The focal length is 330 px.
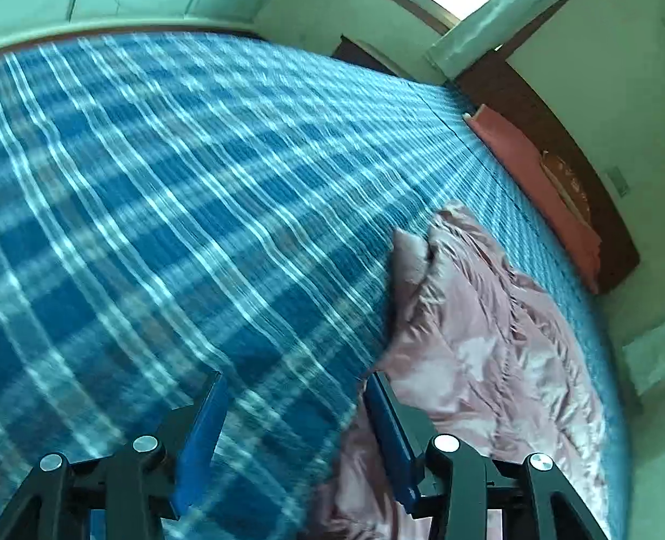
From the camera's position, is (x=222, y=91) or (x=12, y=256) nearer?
(x=12, y=256)

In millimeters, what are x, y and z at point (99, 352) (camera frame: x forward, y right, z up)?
(102, -88, -30)

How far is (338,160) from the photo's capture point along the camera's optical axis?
0.29 m

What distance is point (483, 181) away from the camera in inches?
26.32

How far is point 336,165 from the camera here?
0.916 feet

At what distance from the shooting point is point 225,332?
0.463ft

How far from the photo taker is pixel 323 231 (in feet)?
0.72

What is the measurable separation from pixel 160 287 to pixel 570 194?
162.4 cm

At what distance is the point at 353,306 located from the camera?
200 mm

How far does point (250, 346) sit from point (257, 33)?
246.5 cm

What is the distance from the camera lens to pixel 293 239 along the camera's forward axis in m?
0.20

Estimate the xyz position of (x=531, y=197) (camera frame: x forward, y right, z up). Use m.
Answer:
(1.188, 0.827, 0.316)

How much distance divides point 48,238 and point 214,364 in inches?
3.79

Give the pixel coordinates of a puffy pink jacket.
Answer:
(487, 338)

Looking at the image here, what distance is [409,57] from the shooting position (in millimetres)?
1581

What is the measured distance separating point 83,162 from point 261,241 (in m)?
0.11

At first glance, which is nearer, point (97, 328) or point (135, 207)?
point (97, 328)

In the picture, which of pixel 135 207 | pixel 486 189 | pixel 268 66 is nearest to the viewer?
pixel 135 207

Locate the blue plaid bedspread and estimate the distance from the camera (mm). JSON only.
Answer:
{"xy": [81, 219], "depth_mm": 122}
